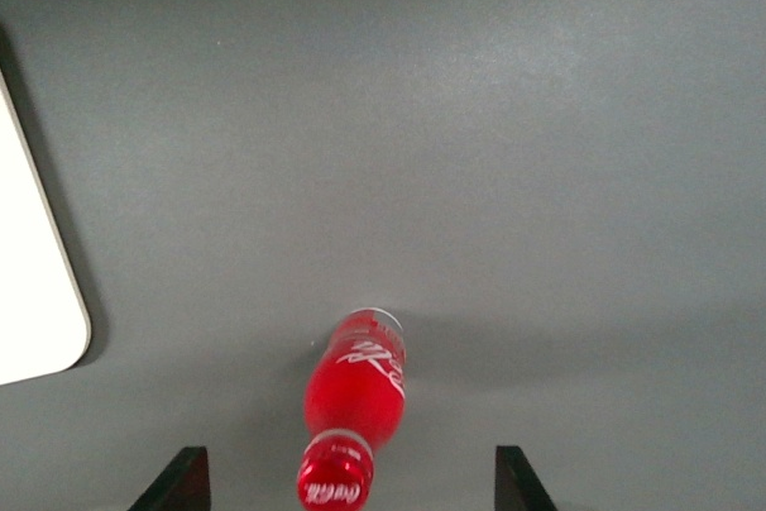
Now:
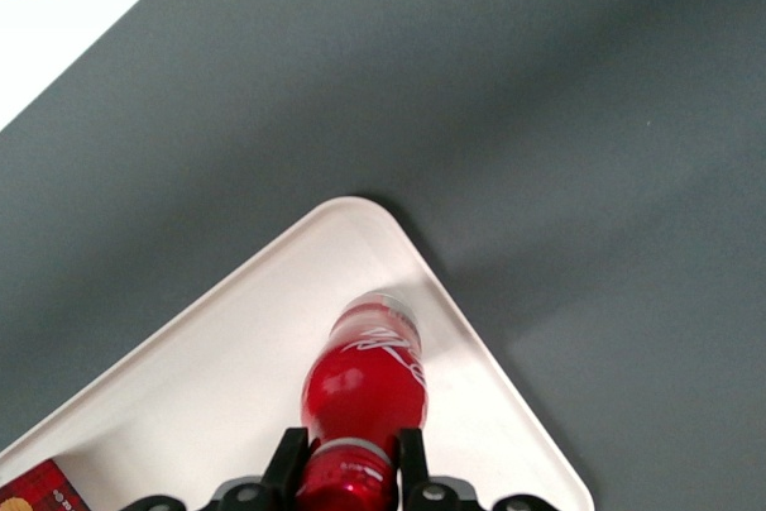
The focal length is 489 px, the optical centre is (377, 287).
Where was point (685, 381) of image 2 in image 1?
[186, 270]
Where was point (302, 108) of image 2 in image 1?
out of view
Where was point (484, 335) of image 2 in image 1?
[36, 169]
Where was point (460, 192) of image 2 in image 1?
[46, 35]
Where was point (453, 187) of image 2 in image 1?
[40, 28]
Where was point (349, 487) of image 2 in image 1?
moved
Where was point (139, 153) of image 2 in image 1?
out of view
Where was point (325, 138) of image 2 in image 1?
out of view
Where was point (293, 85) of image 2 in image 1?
out of view
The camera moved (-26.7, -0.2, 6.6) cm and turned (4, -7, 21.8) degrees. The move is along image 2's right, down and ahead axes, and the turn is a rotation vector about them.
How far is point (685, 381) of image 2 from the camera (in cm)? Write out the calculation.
Same point in image 1: (186, 270)
Lens distortion: small
With the camera's turn undone = (186, 270) rotated by (-4, 7, -21.8) degrees = (263, 362)
Shift in x = 263 - 685 = -422 px
Pixels from centre = 263 - 377 = -114 px
Depth = (focal length · move right - pixels from centre · move ahead) / shift = (489 · (-26.7) - (-114) · 6.6) / (-422) = (-13056.3 - (-752.4)) / (-422) = -12303.9 / (-422) = 29.2 cm
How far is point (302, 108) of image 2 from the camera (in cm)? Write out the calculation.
Same point in image 1: out of view, so can't triangulate
Depth ≈ 28.6 cm
